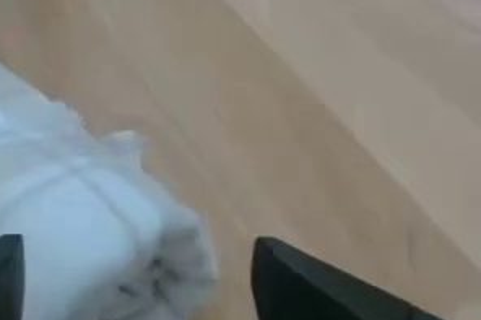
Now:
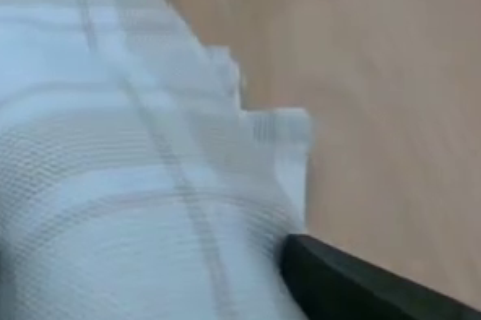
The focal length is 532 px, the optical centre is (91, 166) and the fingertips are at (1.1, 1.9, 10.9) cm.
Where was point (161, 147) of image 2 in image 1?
[49, 154]
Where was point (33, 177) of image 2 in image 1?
out of view
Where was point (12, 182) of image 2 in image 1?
out of view
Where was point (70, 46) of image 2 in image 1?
out of view
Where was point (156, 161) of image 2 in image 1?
[48, 161]
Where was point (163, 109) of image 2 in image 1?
[42, 138]
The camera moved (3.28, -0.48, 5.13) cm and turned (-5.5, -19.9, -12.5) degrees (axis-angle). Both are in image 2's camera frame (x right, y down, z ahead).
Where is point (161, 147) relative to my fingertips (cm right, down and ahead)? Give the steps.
Same point in image 1: (49, 154)
Lens distortion: small
With the camera's turn undone = (49, 154) rotated by (5.5, 19.9, 12.5) degrees = (246, 113)
Parallax in x = 246 - 161 = 85 px
Pixels from centre = 246 - 91 = 155 px
Depth = (focal length * move right - pixels from centre * move ahead) / parallax = (532 * 3.28 - 155 * 5.13) / 85 = (1744.96 - 795.15) / 85 = 949.81 / 85 = 11.2 cm
Right of the camera = (x - centre x) * depth / focal length = (161 - 91) * 11.2 / 532 = 1.5 cm
Down from the camera = (y - centre y) * depth / focal length = (147 - 166) * 11.2 / 532 = -0.4 cm
Offset = (right, down, depth) - fingertips = (1.5, -0.4, 11.2) - (1.1, 1.9, 10.9) = (0.4, -2.3, 0.3) cm
Between the fingers? no
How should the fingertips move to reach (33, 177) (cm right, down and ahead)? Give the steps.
Same point in image 1: out of view, so can't triangulate
Depth by eye ≈ 10.2 cm
Right of the camera = (x - centre x) * depth / focal length = (33 - 91) * 10.2 / 532 = -1.1 cm
Down from the camera = (y - centre y) * depth / focal length = (177 - 166) * 10.2 / 532 = 0.2 cm
Offset = (right, down, depth) - fingertips = (-1.1, 0.2, 10.2) - (1.1, 1.9, 10.9) = (-2.2, -1.7, -0.7) cm
Between the fingers? maybe
